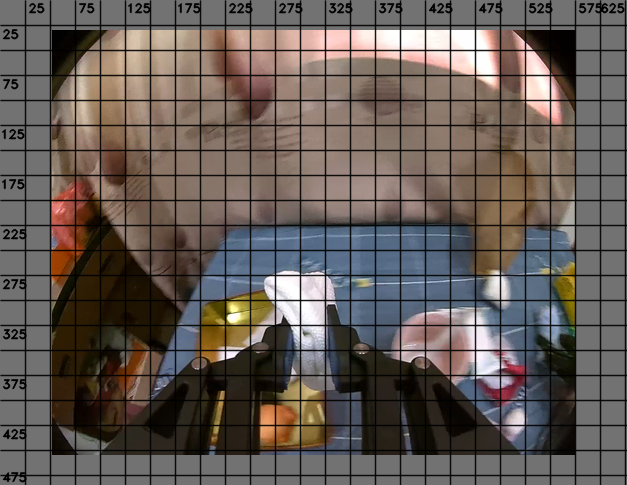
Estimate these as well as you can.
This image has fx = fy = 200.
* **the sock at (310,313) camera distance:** 0.10 m.
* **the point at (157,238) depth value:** 0.49 m.
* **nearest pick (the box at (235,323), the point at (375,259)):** The box at (235,323).
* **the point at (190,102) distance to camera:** 0.25 m.
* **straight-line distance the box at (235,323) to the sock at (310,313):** 0.27 m.
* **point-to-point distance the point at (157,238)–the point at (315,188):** 0.50 m.
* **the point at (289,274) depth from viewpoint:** 0.11 m.
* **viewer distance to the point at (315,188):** 0.39 m.
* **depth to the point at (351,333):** 0.09 m.
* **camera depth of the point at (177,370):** 0.25 m.
